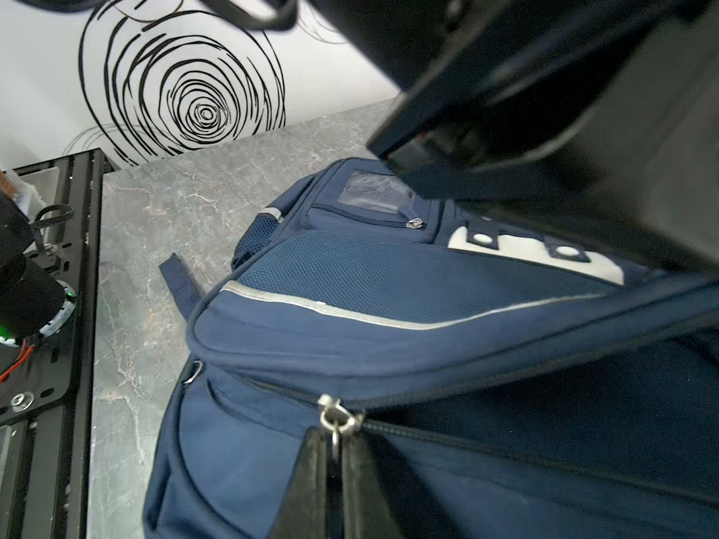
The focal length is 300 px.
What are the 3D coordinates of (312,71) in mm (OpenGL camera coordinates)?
(-90, 351, -560)

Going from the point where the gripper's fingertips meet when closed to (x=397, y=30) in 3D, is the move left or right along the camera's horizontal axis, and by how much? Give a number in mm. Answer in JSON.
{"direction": "right", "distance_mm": 17}

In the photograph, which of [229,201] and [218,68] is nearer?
[229,201]

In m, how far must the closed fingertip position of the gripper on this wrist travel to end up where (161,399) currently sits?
0.241

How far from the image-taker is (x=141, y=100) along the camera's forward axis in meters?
0.457

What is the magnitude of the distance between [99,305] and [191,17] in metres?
0.408

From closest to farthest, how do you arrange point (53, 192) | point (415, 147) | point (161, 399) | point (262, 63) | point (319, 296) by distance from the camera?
point (415, 147) → point (319, 296) → point (161, 399) → point (53, 192) → point (262, 63)

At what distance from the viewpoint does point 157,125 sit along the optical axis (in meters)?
0.489

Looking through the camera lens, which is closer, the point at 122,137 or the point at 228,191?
the point at 228,191

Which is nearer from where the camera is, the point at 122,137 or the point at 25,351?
the point at 25,351

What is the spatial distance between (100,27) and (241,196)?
290 millimetres

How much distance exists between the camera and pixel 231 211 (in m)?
0.399

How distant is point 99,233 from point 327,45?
0.477m

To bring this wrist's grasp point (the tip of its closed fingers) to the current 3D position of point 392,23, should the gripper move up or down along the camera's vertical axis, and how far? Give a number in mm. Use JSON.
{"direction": "up", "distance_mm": 90}

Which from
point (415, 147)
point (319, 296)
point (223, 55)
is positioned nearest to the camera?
point (415, 147)

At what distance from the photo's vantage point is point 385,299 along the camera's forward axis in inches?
5.73

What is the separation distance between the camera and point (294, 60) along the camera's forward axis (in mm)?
533

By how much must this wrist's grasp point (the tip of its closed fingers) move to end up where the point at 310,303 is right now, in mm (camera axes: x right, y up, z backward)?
(-14, 34, -50)

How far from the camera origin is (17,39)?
351 mm

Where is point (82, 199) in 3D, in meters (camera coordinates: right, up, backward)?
(-0.401, 0.095, -0.397)

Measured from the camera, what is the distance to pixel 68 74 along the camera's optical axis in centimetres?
39.5

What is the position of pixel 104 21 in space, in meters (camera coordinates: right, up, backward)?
(-0.353, 0.321, -0.380)

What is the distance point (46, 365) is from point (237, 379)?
0.944 ft

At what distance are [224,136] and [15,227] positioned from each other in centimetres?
39.0

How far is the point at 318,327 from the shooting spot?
0.126 m

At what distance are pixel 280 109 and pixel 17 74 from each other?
37.9 cm

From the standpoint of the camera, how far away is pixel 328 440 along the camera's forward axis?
0.090 meters
